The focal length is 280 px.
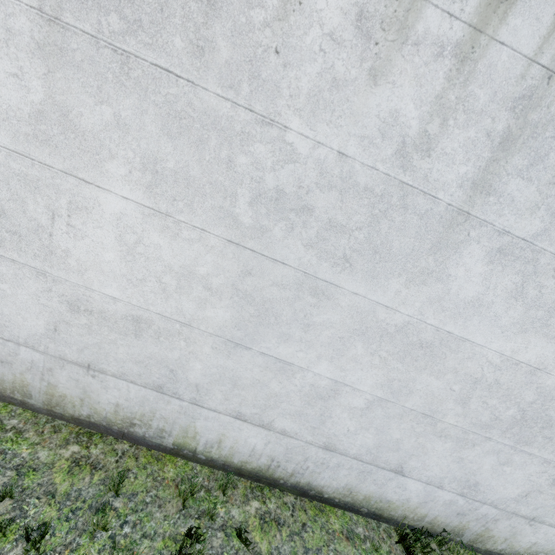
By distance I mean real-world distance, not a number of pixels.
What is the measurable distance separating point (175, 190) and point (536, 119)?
377cm

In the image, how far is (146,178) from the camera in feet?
10.2

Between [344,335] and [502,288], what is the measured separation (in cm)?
199

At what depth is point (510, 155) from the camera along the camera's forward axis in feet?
9.41

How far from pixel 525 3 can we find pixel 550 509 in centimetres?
738

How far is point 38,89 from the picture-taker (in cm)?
282

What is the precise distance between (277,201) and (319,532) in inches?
211

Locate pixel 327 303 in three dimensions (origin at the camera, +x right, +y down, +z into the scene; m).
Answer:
(0.64, 0.34, 3.58)

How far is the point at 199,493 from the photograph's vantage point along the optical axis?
14.5 feet

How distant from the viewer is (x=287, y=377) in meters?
4.04

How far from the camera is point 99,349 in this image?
3.99m

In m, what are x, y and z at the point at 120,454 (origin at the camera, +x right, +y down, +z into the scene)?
(-2.51, 2.85, 4.45)

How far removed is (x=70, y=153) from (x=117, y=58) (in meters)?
1.10

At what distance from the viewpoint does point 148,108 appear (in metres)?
2.85

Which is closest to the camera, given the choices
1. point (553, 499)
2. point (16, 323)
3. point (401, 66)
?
point (401, 66)

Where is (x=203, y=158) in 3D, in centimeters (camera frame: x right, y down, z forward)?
(-80, -129, 300)

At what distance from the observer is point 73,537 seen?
346 cm

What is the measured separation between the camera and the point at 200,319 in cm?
374

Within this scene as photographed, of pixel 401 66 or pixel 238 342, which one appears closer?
pixel 401 66

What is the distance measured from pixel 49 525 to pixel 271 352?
3.47 metres

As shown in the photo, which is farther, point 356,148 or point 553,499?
point 553,499

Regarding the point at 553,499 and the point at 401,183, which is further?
the point at 553,499

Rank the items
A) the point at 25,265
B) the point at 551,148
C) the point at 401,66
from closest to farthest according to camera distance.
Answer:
the point at 401,66 → the point at 551,148 → the point at 25,265
